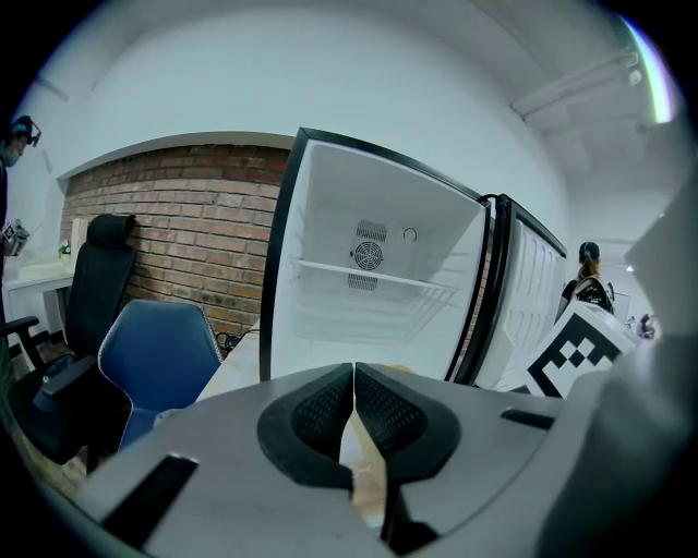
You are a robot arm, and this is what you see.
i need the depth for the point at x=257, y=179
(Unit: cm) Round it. 56 centimetres or so.
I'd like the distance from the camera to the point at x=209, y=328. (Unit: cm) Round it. Its depth is about 42 centimetres.
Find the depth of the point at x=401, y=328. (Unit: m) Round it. Approximately 0.53 metres.
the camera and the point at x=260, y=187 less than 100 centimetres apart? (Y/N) Y
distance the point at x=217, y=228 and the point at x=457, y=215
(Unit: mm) They're about 835 millimetres apart.
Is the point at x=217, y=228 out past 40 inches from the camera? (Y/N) N
